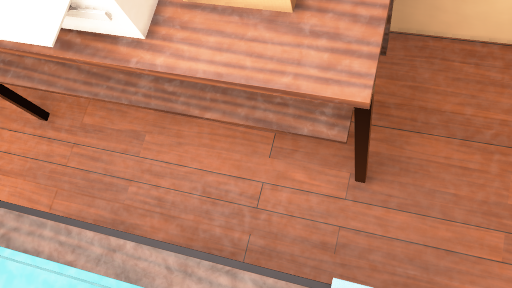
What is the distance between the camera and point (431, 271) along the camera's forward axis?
80.87 inches

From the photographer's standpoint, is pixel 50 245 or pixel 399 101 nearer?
pixel 50 245

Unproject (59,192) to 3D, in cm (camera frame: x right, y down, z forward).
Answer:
(-105.8, 26.1, 253.7)

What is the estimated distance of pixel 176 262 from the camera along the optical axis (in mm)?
1419

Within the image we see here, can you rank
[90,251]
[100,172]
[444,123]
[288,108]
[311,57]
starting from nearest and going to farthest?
[311,57], [90,251], [288,108], [444,123], [100,172]

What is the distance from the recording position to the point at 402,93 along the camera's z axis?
91.71 inches

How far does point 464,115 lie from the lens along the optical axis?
223.6cm

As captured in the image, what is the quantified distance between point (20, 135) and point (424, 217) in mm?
2220

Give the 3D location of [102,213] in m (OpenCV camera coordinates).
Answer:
(-0.798, 0.361, 2.449)

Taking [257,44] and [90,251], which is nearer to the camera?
[257,44]

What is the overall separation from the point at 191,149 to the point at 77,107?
75.3 cm

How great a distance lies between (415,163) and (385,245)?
411mm

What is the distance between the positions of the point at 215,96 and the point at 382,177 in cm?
92.0

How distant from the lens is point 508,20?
7.002 ft

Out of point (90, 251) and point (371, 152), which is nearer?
point (90, 251)

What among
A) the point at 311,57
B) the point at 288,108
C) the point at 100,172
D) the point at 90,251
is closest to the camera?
the point at 311,57

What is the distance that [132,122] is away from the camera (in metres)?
2.582

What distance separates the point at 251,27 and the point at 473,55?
146.6 centimetres

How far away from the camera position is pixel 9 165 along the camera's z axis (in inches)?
104.45

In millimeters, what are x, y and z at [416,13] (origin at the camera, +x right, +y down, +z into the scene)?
(768, -624, 2253)

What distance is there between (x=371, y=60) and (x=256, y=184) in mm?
1216

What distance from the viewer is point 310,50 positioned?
1.276 m

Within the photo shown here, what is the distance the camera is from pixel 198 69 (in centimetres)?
132.7
